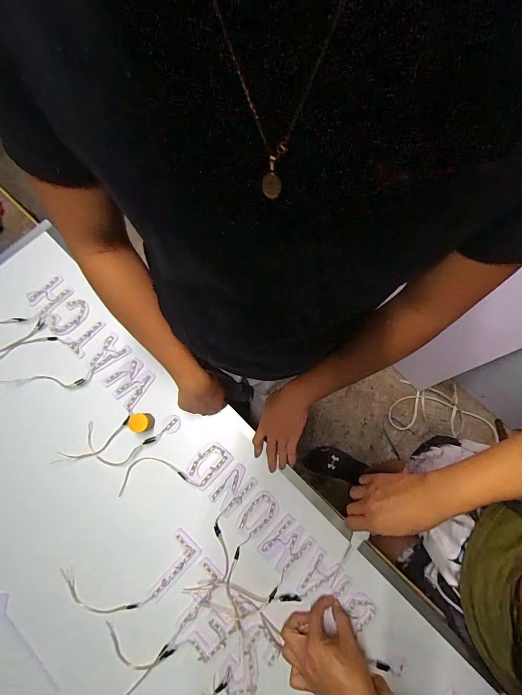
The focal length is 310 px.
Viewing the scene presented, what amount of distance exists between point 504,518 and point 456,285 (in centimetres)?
41.5

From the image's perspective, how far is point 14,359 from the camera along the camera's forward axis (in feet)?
1.965

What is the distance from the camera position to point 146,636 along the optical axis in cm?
51.2

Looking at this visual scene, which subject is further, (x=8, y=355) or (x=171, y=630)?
(x=8, y=355)

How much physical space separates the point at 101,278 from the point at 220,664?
2.058 ft

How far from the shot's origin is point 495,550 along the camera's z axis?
1.542 ft

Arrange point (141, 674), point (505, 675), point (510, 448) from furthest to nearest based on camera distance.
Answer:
point (141, 674) → point (505, 675) → point (510, 448)

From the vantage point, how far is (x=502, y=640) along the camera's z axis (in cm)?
43.8

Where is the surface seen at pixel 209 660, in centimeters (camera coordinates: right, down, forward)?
(-8.4, 51.1, 50.7)

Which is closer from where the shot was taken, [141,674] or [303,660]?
[303,660]

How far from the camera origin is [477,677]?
509 mm

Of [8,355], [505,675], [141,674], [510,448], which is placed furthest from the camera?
[8,355]

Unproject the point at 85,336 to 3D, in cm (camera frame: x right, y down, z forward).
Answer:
(-34.2, -2.2, 60.8)

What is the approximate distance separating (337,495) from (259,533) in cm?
79.6

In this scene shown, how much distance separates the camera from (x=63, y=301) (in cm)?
61.6

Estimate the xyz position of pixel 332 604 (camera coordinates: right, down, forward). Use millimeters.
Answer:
(119, 427, 517)

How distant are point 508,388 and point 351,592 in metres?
1.339

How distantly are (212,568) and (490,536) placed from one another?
45.4 cm

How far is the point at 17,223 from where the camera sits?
0.712 m

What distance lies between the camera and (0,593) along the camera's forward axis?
534 millimetres

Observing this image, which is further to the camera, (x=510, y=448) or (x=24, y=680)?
(x=24, y=680)

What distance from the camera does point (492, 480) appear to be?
0.383m

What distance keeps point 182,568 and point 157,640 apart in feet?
0.365
